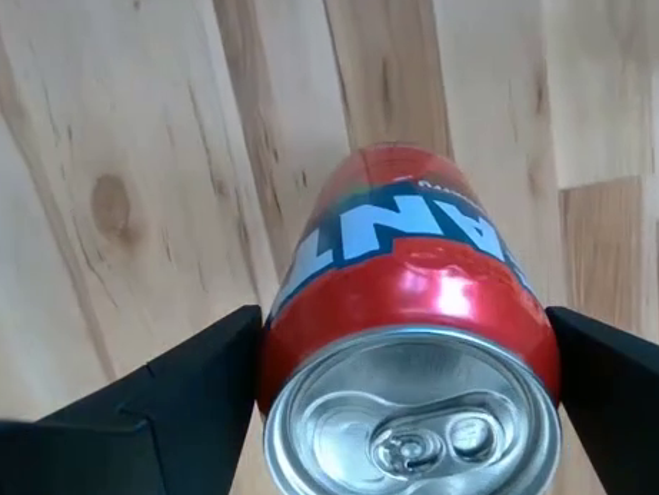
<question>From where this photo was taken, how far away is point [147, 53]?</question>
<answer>Around 0.198 metres.</answer>
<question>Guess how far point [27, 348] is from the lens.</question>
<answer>About 0.234 metres.</answer>
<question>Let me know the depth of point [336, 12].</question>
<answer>Depth: 0.189 metres.</answer>
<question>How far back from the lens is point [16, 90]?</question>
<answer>Estimated at 0.205 metres.</answer>
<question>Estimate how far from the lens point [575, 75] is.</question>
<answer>It's roughly 0.188 metres from the lens.</answer>
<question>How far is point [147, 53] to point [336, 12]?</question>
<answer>Somewhere around 0.080 metres.</answer>
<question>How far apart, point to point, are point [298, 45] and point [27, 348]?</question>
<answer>Roughly 0.191 metres.</answer>
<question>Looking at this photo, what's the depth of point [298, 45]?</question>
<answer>Its depth is about 0.193 metres.</answer>
